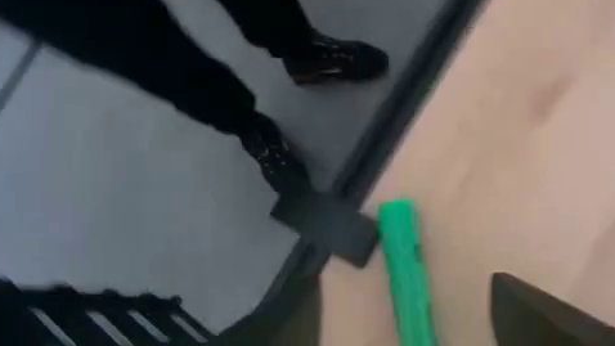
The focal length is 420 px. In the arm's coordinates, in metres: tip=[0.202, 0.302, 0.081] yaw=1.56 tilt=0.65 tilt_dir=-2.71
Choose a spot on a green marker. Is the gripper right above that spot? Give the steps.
Green marker: pixel (414, 322)
Where the gripper would land: (452, 301)
Offset right in the picture: about -0.016 m
Offset up in the picture: about -0.009 m
Picture right, in the arm's axes = (cos(yaw), sin(yaw)) = (cos(1.56), sin(1.56)) = (0.011, 1.000)
Picture up, in the arm's axes = (-sin(yaw), cos(yaw)) = (-1.000, 0.011)
Move = offset right * picture right + offset up * picture up = -0.016 * (0.011, 1.000) + (-0.009) * (-1.000, 0.011) = (0.009, -0.016) m
New position = tip + move = (0.202, 0.302) + (0.009, -0.016) = (0.211, 0.286) m
Length of the move = sqrt(0.009^2 + (-0.016)^2) = 0.018 m
Lined up (within 0.02 m)? 0.018 < 0.02, so yes
